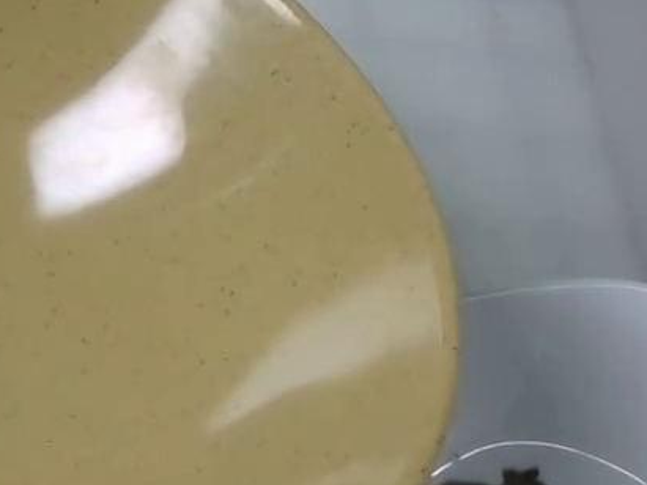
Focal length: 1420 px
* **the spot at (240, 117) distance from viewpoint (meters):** 0.32
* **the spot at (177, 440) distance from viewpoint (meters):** 0.29
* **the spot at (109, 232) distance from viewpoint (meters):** 0.33
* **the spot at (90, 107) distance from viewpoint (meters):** 0.33
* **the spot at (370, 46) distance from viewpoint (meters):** 0.50
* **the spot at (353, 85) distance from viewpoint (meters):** 0.31
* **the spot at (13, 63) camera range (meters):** 0.33
